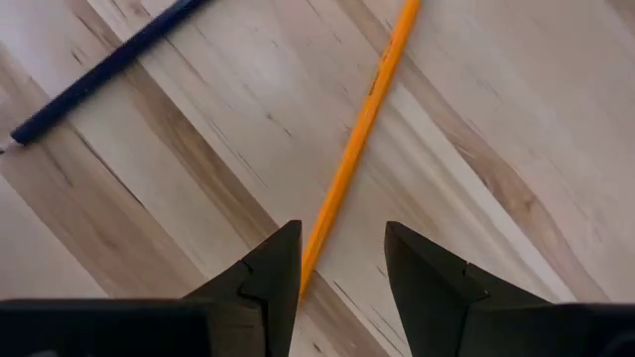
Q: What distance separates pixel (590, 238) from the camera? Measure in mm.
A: 159 mm
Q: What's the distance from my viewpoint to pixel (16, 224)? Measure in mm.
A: 159 mm
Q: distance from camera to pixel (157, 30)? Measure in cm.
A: 15.0 cm
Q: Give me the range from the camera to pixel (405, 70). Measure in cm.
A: 15.3 cm
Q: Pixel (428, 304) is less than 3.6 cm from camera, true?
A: Nope
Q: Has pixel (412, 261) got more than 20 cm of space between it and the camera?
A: Nope
